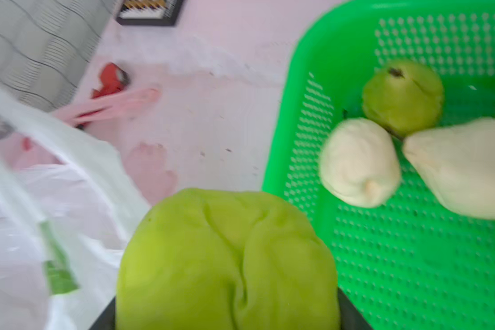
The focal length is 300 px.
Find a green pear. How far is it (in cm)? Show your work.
Position in the image: (404, 92)
Opposite edges: (373, 76), (439, 119)
Apparent span = sqrt((439 - 373)**2 + (119 - 76)**2) = 79 px
Real span ~ 6.6 cm
Distance = focal length * real span / apparent span = 300 * 6.6 / 79 = 25.1 cm
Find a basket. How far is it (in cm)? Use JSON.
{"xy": [466, 328], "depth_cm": 24.0}
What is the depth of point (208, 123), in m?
0.421
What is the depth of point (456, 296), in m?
0.249
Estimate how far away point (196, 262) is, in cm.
7.6
